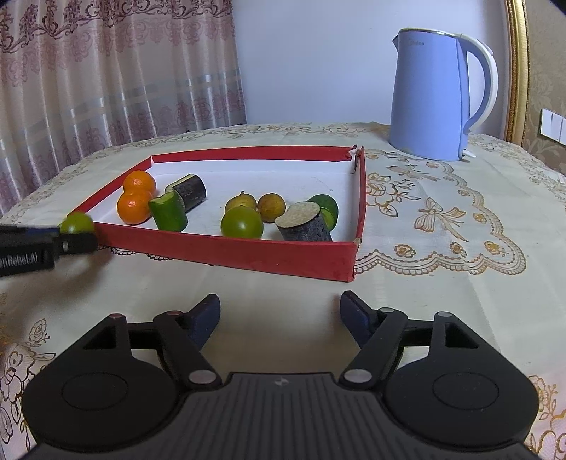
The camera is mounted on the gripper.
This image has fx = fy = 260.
Pick the nearer of the red tray at 226,251 and point 73,156. Reply in plain English. The red tray at 226,251 and point 73,156 differ in depth, and the closer of them is the red tray at 226,251.
How far would I have to move to get from the cream embroidered cloth at 442,219 to point 323,228 in a straight line? Roughly is fine. Reply in plain English. The 3D distance between the cream embroidered cloth at 442,219 and point 323,228 comes to 141 millimeters.
I want the one farther from the camera, point 323,228 or the cream embroidered cloth at 442,219. Reply in plain English. Of point 323,228 and the cream embroidered cloth at 442,219, the camera is farther from the cream embroidered cloth at 442,219.
